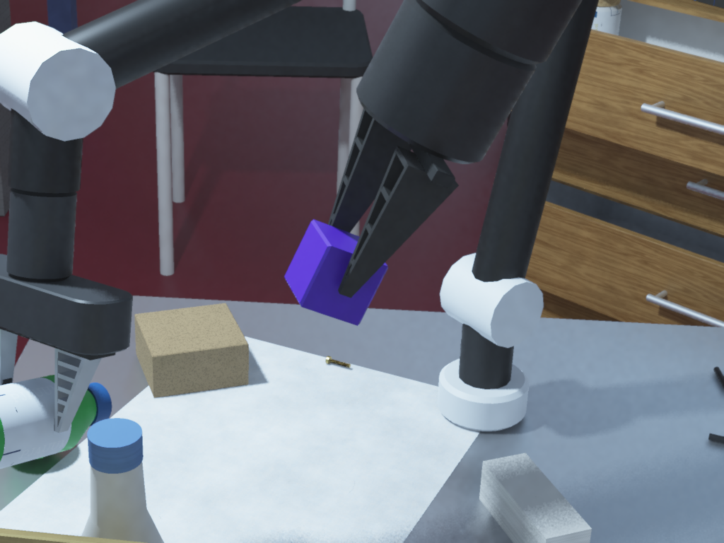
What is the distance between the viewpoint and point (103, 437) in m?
0.741

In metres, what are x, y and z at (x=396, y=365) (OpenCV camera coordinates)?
(0.033, 0.089, 1.286)

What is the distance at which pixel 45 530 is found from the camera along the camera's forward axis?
1.037 metres

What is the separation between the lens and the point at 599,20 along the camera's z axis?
1.993 meters

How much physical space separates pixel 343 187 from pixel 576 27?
0.472 metres

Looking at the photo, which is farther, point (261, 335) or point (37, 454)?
point (261, 335)

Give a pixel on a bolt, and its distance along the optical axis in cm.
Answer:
(336, 362), 127.7 cm

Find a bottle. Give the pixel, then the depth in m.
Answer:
[37,419], 0.897 m

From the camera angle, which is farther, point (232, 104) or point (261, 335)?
point (232, 104)

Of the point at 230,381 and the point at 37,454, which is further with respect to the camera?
the point at 230,381

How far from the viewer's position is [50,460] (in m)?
1.122

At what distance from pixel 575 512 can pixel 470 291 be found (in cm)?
21.9

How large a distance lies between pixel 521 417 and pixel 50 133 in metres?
0.527

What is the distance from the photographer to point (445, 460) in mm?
1144

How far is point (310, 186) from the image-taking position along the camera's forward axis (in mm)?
3244

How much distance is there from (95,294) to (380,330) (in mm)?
514

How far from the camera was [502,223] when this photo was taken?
1.128m

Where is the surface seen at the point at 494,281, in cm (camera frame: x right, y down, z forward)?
(11.2, 0.9, 114.2)

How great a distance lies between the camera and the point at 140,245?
114.48 inches
